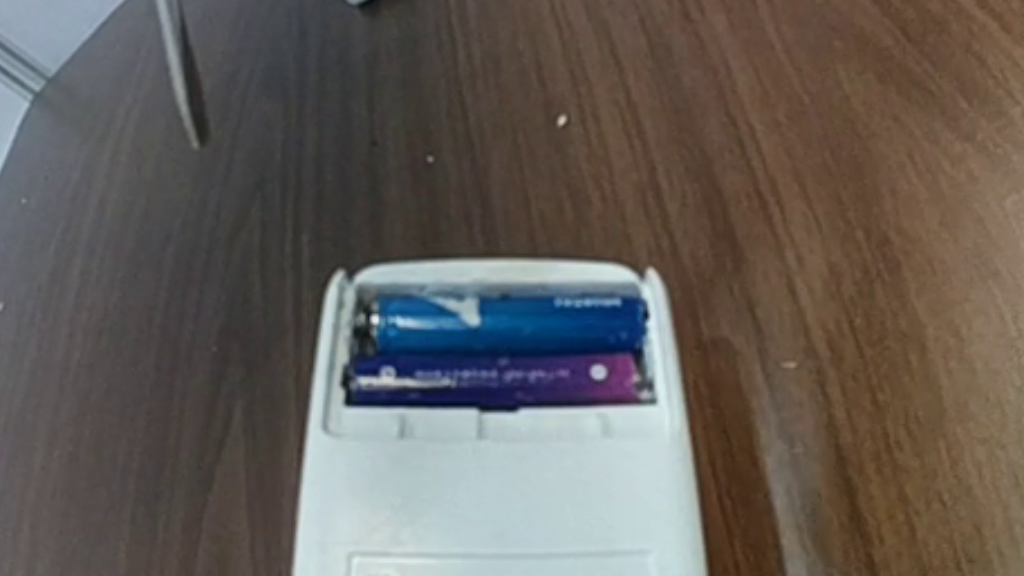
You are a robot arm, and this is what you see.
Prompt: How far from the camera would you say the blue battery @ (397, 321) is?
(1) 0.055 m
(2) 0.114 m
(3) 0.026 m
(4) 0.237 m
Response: 2

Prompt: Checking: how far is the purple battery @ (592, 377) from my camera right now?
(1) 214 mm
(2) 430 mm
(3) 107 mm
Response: 3

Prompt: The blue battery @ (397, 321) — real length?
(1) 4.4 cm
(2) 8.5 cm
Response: 1

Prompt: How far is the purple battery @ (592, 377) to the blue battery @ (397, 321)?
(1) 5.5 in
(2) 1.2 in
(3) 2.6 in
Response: 2

